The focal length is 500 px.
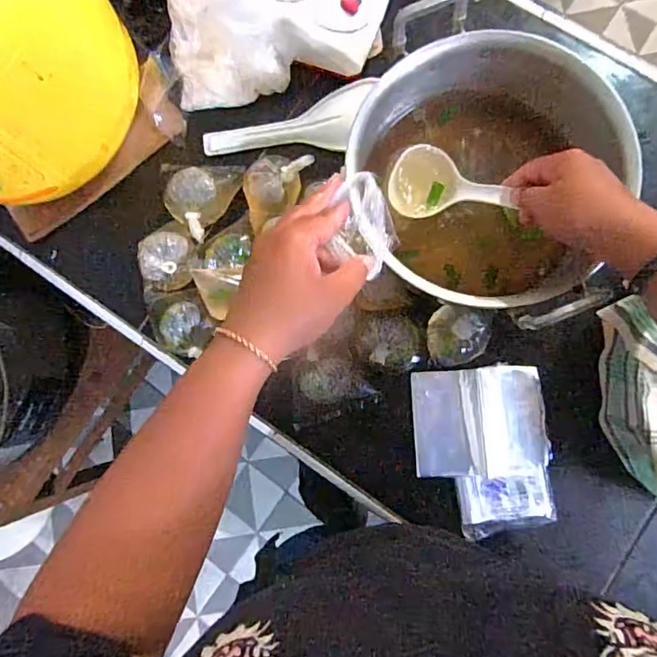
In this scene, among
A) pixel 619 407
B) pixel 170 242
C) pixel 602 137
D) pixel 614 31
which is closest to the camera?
pixel 602 137

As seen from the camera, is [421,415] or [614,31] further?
[614,31]

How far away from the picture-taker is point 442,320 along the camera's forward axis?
1.855 ft

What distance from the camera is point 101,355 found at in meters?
0.957

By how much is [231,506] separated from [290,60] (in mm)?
1107

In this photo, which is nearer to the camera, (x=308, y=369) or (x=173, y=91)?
(x=308, y=369)

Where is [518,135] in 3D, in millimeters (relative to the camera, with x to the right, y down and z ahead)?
(197, -201, 511)

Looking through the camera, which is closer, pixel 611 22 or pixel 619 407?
pixel 619 407

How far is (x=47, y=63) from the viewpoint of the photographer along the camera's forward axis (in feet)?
1.572

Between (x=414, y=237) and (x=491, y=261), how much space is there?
0.276 feet

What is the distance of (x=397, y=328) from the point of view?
55.7 cm

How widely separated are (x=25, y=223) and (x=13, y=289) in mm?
179

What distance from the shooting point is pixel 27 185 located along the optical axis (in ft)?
1.853

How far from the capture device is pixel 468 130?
531 millimetres

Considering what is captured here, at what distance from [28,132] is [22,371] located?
16.57 inches

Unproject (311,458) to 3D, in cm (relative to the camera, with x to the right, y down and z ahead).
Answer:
(-1.9, 15.1, 60.0)

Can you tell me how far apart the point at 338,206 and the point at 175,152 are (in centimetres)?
34.1

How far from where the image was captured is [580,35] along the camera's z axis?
0.609 meters

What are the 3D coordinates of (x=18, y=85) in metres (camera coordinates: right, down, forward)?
(-0.291, -0.230, 0.467)

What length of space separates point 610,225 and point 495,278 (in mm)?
166

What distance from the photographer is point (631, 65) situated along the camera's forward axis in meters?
0.603

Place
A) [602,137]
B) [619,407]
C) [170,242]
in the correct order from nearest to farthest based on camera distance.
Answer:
1. [602,137]
2. [619,407]
3. [170,242]

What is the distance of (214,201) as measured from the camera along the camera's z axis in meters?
0.614
